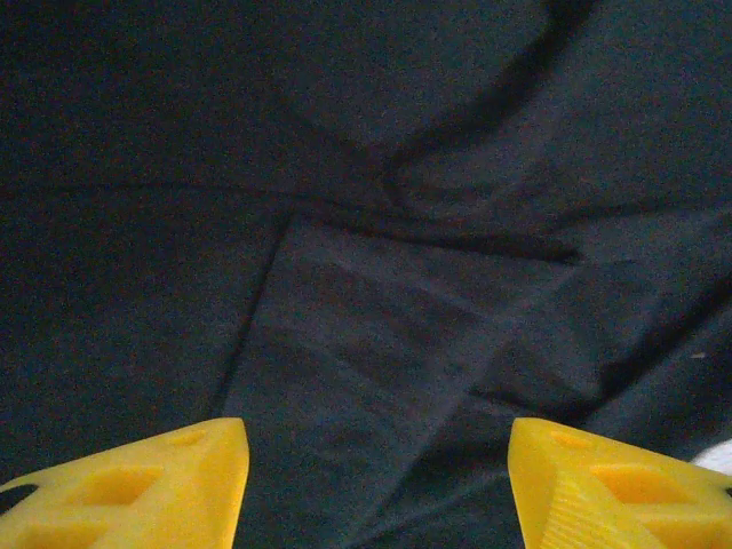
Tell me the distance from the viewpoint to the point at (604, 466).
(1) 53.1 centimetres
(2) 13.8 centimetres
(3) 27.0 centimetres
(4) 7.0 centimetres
(4) 7.0 centimetres
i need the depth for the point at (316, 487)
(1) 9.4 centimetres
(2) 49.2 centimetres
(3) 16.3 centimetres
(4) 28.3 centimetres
(3) 16.3 centimetres
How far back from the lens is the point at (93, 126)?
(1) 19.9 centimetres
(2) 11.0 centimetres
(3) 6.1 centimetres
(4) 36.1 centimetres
(2) 11.0 centimetres
